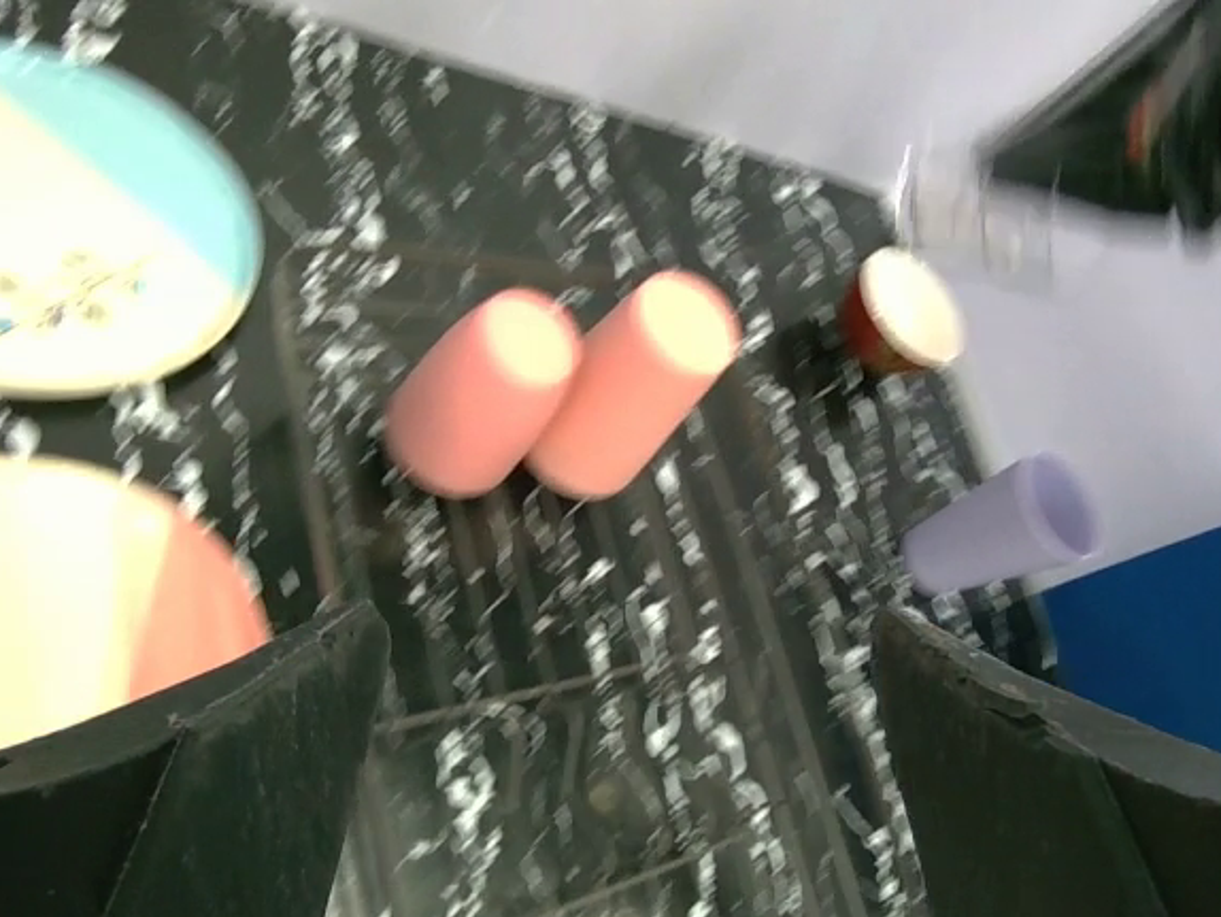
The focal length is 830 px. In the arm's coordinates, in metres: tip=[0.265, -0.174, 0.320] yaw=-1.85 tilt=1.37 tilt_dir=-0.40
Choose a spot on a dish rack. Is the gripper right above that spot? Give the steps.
Dish rack: at (632, 813)
Going straight down, the gripper lands at: (296, 814)
Gap right in the picture ≈ 0.183 m
Gap up in the picture ≈ 0.015 m
Picture right, in the arm's axes = (cos(yaw), sin(yaw)) = (cos(-1.85), sin(-1.85)) = (-0.276, -0.961)
Picture up, in the arm's axes = (-sin(yaw), cos(yaw)) = (0.961, -0.276)
Move = gap right × picture right + gap up × picture up = 0.183 × (-0.276, -0.961) + 0.015 × (0.961, -0.276) = (-0.036, -0.180) m
New position = tip + move = (0.265, -0.174) + (-0.036, -0.180) = (0.229, -0.354) m
Distance to move = √((-0.036)² + (-0.180)²) = 0.184 m
Lined up (within 0.02 m)? 0.184 ≥ 0.02, so no
